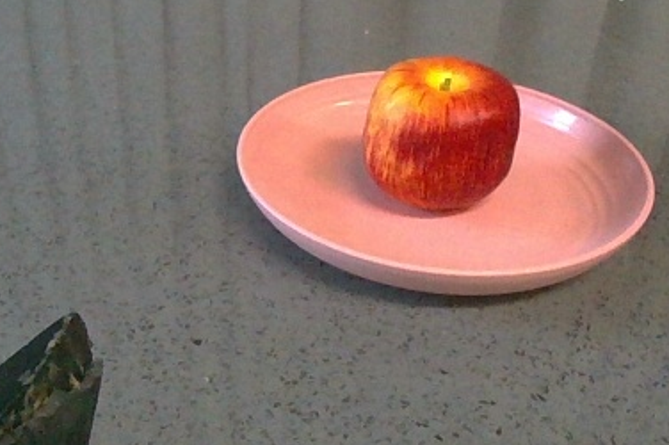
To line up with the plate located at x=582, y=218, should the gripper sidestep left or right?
right
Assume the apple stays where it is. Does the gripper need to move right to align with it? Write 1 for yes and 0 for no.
1
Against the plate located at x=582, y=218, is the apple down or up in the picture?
up
